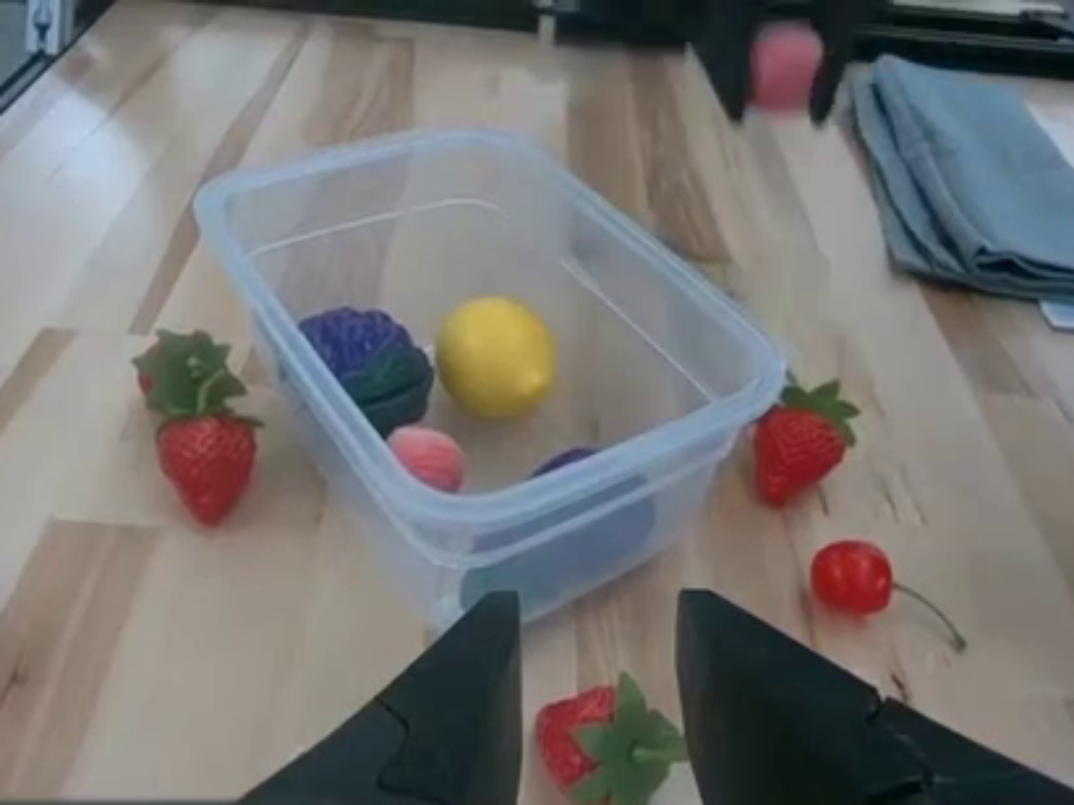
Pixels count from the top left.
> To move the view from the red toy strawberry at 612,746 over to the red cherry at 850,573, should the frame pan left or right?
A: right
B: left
A
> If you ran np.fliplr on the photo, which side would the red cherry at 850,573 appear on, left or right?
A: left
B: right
A
